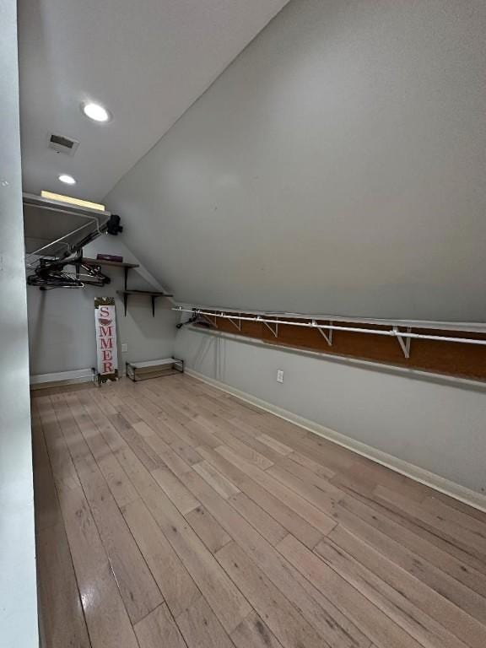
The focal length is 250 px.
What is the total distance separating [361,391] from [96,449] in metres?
2.09

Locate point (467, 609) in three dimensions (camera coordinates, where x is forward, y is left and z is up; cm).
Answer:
(96, -88, -112)

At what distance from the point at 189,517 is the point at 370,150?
1.99m

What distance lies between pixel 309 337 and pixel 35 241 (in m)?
3.09

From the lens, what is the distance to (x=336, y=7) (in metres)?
0.82

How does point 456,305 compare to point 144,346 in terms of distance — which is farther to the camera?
point 144,346

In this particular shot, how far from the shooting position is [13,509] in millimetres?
457

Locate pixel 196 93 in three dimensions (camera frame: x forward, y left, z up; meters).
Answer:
(1.22, 0.23, 1.15)

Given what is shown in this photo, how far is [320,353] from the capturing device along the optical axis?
7.30 ft

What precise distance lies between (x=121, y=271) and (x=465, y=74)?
360 centimetres

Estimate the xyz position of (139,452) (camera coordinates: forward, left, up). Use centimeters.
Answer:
(183, 77, -96)

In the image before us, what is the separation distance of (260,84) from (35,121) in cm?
136

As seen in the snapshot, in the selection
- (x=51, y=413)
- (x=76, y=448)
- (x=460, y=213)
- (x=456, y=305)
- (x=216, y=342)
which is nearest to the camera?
(x=460, y=213)

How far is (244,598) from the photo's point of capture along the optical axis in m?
0.96

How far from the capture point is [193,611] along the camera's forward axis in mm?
917

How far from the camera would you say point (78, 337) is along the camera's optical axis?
3186 millimetres

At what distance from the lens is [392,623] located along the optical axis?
907 mm

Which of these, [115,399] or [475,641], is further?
[115,399]

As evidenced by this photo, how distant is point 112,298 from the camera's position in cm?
340

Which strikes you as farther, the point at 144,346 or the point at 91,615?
the point at 144,346

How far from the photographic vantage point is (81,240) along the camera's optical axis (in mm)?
2248

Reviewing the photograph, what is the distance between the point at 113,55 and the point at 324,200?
3.76 ft

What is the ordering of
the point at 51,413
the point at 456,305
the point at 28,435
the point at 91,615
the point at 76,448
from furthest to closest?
the point at 51,413, the point at 76,448, the point at 456,305, the point at 91,615, the point at 28,435
